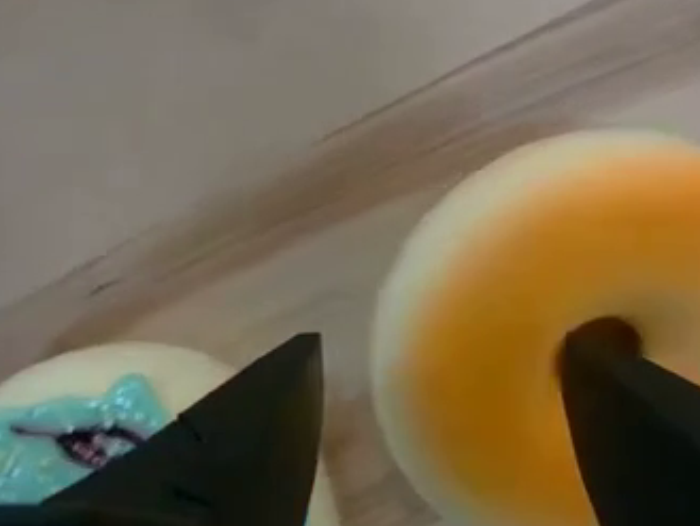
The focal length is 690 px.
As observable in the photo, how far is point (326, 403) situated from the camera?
0.15 m

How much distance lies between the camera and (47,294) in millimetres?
144

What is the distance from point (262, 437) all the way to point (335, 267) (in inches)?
2.78

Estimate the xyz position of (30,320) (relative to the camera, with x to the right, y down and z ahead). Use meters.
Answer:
(-0.066, 0.012, 0.146)

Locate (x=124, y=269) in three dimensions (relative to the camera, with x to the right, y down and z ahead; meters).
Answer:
(-0.045, 0.001, 0.142)

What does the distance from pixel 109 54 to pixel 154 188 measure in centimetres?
2.6

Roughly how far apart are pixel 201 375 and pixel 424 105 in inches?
2.60

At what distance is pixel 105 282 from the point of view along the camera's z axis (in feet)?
0.47

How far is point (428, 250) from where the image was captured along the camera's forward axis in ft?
0.37

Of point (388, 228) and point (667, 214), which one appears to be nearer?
point (667, 214)

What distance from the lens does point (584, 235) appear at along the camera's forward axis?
10.4cm

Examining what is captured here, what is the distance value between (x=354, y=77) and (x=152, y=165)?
1.69 inches

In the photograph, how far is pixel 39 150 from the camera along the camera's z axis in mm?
136

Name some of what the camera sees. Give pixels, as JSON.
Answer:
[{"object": "orange ring doughnut", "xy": [603, 326]}]

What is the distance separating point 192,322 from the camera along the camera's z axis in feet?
0.47

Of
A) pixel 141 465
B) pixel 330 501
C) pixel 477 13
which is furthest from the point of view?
pixel 330 501

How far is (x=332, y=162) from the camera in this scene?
135mm
